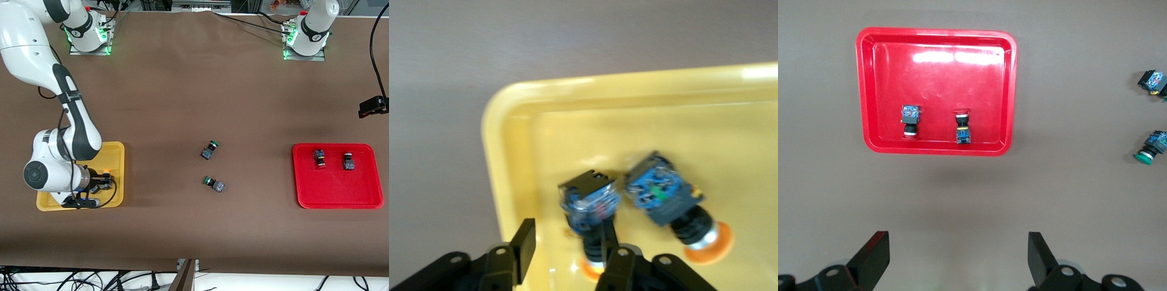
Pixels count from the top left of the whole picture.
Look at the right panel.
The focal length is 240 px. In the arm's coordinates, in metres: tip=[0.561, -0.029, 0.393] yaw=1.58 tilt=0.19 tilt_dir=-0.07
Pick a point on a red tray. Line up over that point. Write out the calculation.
Red tray: pixel (936, 61)
Going straight down, the gripper lands at: (972, 128)
Offset right in the image ≈ -0.075 m
Offset up in the image ≈ 0.150 m
Image right, in the arm's axes = (cos(yaw), sin(yaw)) = (cos(1.58), sin(1.58)) = (-0.009, 1.000)
Image up, in the arm's axes = (-sin(yaw), cos(yaw)) = (-1.000, -0.009)
Move = offset right × image right + offset up × image up = -0.075 × (-0.009, 1.000) + 0.150 × (-1.000, -0.009) = (-0.149, -0.076) m
Goal = tip + move = (0.561, -0.029) + (-0.149, -0.076) = (0.412, -0.105) m
Distance to move = √((-0.149)² + (-0.076)²) = 0.167 m
Already lined up (within 0.02 m)? 0.167 ≥ 0.02, so no
